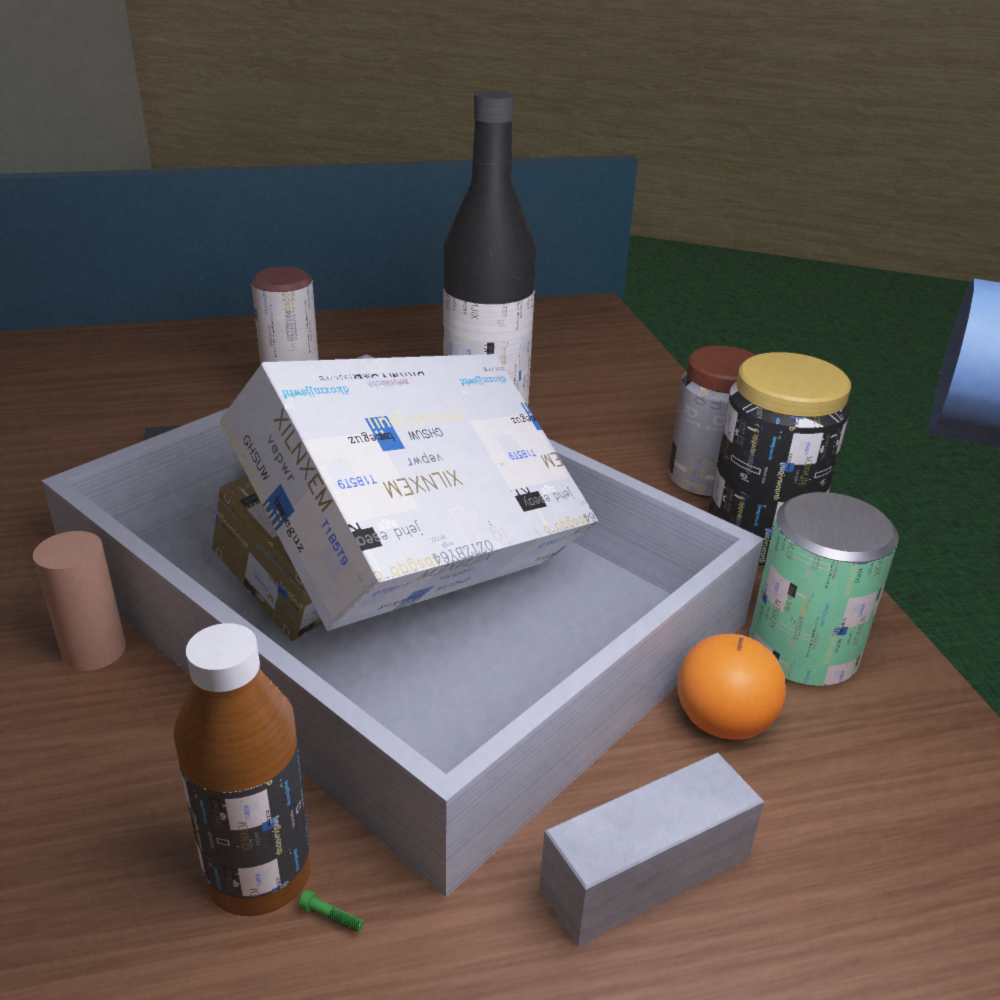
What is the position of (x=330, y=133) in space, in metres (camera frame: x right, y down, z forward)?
(-0.632, -1.365, 3.615)

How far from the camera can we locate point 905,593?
1.773 metres

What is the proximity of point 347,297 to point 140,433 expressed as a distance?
1.117 feet

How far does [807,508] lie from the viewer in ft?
2.026

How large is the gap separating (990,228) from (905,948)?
3.093 metres

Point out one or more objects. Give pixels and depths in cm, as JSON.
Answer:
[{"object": "bottle", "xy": [491, 253], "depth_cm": 75.8}, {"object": "can", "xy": [822, 585], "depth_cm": 59.1}]

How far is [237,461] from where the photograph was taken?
2.594 feet

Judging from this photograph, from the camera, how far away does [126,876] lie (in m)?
0.505

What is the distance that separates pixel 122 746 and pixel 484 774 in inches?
9.42

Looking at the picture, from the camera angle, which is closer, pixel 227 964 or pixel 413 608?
pixel 227 964

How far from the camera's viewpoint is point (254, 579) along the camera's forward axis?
0.656m

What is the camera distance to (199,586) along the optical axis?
23.14 inches

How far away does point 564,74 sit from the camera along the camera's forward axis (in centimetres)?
323.5

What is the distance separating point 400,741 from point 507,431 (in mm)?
248

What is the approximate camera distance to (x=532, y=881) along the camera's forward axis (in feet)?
1.676

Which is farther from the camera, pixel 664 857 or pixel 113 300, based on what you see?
pixel 113 300

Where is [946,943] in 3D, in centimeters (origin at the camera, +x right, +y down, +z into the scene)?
(22.5, 22.3, 48.9)

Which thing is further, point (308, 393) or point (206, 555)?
point (206, 555)
